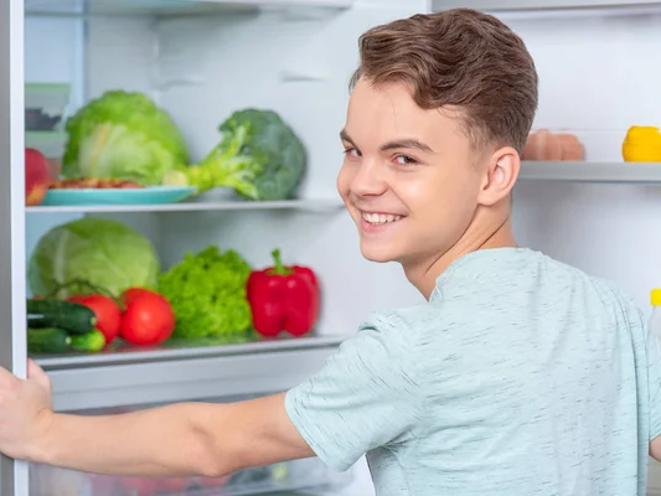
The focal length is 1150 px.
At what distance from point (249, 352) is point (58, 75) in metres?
0.78

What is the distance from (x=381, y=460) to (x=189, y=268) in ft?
3.74

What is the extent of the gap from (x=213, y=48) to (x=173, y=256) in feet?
1.61

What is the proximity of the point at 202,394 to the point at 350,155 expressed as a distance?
0.87 metres

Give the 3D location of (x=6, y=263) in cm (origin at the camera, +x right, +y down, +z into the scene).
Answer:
(-49, 2, 172)

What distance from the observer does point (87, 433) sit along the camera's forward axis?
1.51 meters

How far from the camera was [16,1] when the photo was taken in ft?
5.62

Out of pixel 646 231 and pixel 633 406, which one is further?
pixel 646 231

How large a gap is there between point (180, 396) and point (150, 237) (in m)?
0.65

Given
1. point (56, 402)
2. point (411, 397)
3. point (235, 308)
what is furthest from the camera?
point (235, 308)

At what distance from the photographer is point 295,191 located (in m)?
2.51

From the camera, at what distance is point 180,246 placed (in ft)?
8.79

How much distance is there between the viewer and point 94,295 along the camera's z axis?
2235 millimetres

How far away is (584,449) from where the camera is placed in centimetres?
133

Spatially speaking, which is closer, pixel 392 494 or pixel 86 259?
pixel 392 494

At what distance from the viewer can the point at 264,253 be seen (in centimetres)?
258

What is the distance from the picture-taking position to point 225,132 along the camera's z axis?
2.47m

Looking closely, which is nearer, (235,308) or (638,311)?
(638,311)

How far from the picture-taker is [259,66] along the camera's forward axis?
2.52m

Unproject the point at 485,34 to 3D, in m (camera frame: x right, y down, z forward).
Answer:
(0.19, -0.26, 1.39)

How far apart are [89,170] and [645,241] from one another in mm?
1097

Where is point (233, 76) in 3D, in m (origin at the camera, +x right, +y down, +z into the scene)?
(-0.22, -0.38, 2.56)

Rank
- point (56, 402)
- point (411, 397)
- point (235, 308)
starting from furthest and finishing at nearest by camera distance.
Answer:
point (235, 308), point (56, 402), point (411, 397)
